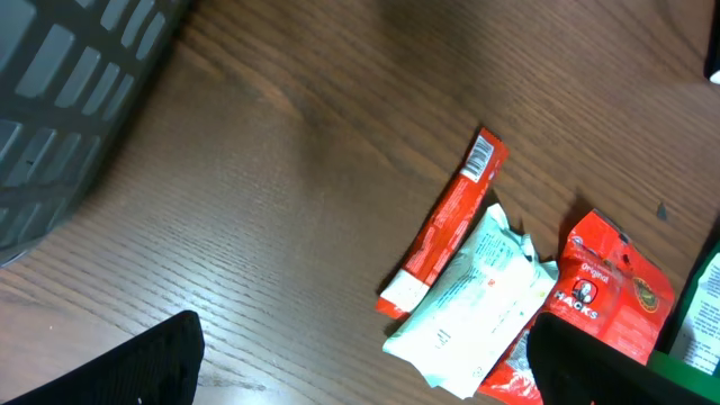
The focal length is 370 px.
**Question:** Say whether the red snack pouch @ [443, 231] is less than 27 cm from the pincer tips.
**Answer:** Yes.

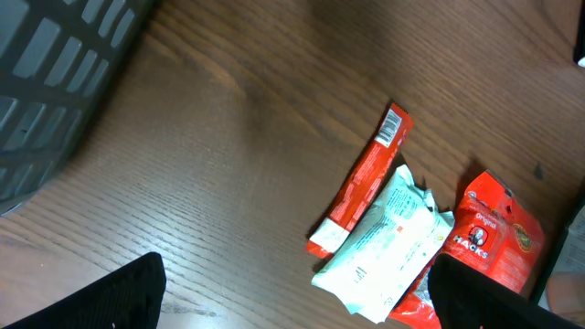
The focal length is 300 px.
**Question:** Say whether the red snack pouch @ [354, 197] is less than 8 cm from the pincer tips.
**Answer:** No.

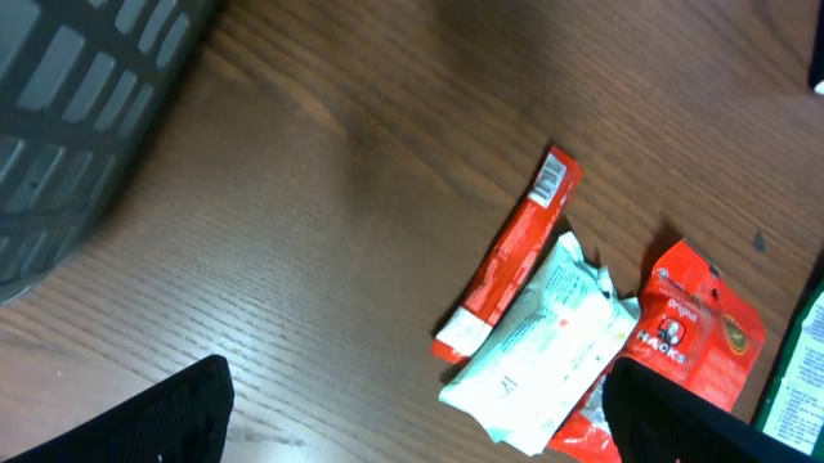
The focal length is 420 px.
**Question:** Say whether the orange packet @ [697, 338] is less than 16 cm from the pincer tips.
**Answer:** No.

